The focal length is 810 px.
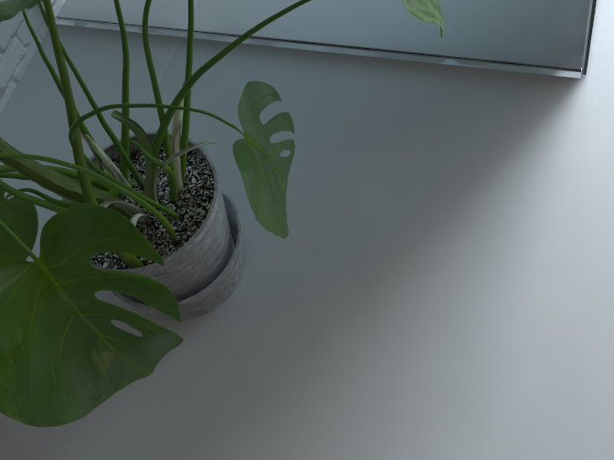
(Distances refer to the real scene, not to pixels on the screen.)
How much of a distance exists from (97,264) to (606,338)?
953 mm

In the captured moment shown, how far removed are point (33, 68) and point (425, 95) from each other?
1037mm

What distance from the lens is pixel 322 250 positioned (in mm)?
1703

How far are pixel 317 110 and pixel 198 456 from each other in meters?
0.81

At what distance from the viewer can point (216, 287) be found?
5.25 ft

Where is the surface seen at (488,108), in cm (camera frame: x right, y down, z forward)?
(41, -27, 179)

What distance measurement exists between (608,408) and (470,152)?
610 mm

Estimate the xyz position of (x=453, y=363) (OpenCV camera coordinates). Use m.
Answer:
(0.28, 0.25, 1.53)

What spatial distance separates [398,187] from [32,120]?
0.96m

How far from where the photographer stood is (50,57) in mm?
2151

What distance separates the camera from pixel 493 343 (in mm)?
1528

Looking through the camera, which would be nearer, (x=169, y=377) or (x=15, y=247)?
(x=15, y=247)

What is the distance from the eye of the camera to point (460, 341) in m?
1.54

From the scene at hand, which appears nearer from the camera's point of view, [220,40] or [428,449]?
[428,449]

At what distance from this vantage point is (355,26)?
186 centimetres

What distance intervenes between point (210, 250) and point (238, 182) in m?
0.33

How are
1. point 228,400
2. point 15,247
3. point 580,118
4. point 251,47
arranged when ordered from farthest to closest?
point 251,47, point 580,118, point 228,400, point 15,247

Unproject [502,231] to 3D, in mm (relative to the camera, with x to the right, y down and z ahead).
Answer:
(400, 3, 1637)

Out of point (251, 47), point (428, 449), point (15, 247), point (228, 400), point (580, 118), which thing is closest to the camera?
point (15, 247)

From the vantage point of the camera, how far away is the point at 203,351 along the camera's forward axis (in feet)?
5.41

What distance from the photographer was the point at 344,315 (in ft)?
5.32

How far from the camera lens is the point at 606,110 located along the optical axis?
67.8 inches
